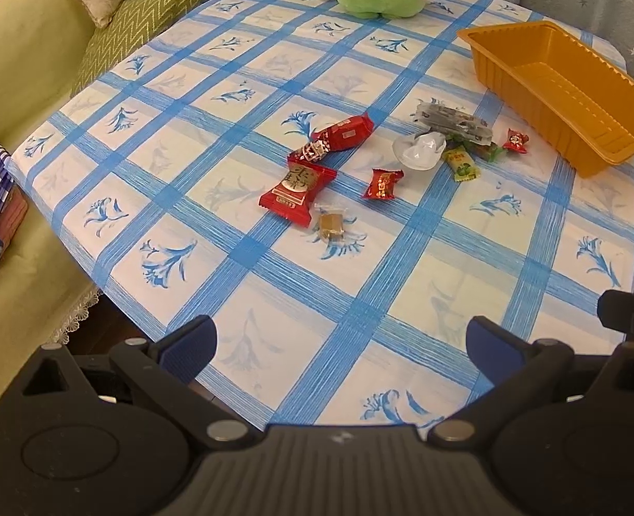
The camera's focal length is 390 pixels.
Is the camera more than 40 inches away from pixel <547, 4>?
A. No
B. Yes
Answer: A.
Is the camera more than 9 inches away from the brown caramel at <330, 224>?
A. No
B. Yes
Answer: B.
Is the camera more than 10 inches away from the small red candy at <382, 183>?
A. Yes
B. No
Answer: A.
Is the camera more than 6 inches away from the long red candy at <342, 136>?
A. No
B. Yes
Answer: B.
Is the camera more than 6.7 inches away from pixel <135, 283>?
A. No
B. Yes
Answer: B.
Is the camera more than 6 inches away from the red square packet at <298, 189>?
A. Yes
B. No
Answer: A.
